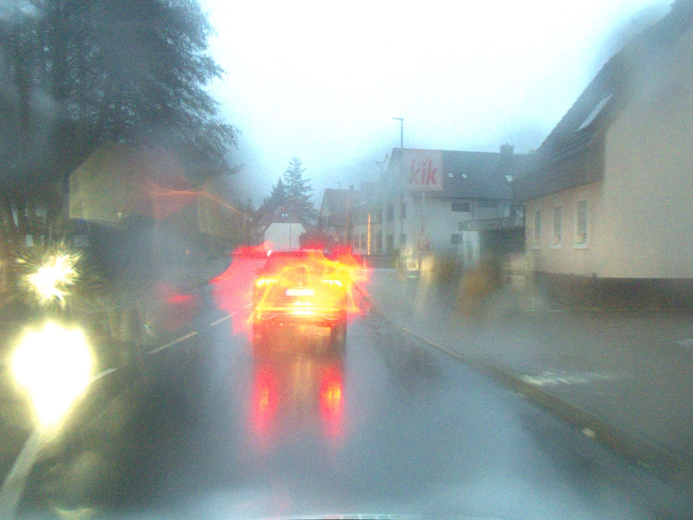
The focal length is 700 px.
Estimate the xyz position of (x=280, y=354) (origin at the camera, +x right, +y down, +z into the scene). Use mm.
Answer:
(-1186, 1599, 12428)

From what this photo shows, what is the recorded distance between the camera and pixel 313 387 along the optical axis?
1245 cm

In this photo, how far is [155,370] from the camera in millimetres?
9250

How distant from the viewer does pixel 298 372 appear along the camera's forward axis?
12.4 meters

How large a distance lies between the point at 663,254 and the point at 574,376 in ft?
41.5

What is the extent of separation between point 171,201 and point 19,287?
12.1 meters

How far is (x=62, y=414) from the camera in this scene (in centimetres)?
683

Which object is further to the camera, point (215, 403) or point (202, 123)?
point (202, 123)

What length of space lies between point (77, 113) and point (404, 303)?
11709 mm

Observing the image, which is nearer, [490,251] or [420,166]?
[420,166]

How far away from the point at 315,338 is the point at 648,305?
11035mm

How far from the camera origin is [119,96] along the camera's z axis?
90.3ft

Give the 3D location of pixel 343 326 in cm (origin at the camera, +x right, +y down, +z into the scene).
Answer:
(-5, 112, 1250)

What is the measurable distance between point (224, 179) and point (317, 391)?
1666 cm

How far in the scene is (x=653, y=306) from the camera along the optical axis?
1911 cm

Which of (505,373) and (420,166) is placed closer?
(505,373)

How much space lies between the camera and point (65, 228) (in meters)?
28.3

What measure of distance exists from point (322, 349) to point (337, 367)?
0.45 metres

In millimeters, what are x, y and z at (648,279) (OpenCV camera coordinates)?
(8231, 516, 19128)

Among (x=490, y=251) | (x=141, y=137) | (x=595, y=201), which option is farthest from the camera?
(x=490, y=251)

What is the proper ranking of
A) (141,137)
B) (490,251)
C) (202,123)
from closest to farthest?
(141,137), (202,123), (490,251)

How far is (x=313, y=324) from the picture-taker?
12.4m

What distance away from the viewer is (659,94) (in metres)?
19.2
